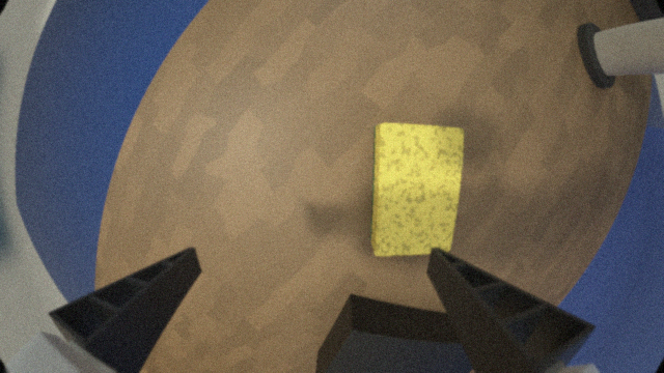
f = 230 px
Q: The sponge seen at [415, 188]: more than 20cm from the lens or not? Return JSON.
A: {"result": false}
Q: The box seen at [390, 341]: more than 8cm from the lens or not? Return JSON.
A: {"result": true}
Q: Point [545, 268]: more than 11cm from the lens or not? Return JSON.
A: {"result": true}
